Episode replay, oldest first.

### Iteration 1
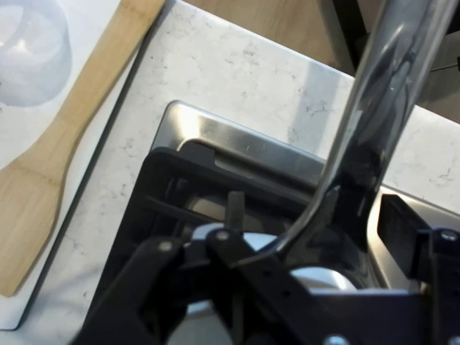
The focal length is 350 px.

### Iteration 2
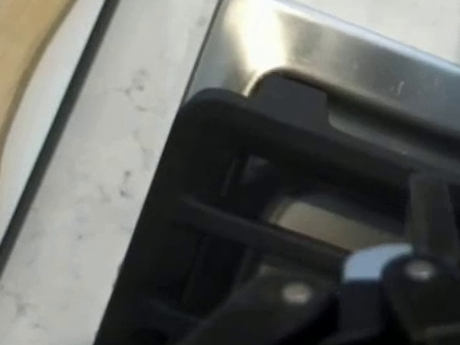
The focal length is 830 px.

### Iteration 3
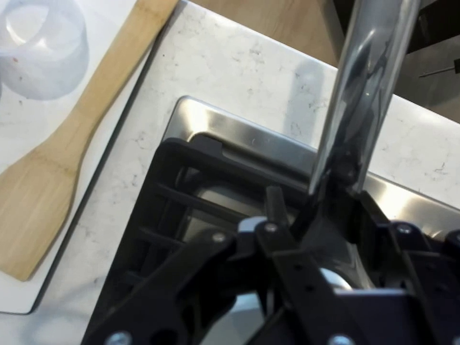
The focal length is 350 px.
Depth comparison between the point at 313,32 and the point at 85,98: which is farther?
point at 313,32
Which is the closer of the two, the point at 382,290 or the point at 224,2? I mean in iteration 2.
point at 382,290
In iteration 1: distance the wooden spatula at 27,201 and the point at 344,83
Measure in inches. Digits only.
10.3
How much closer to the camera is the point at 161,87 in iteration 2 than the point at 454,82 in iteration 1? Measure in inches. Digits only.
35.5
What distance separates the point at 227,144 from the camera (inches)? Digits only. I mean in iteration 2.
10.2
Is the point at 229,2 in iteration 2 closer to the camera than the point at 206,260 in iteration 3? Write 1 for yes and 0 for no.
0
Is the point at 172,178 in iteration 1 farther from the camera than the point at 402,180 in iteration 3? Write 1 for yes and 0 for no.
0
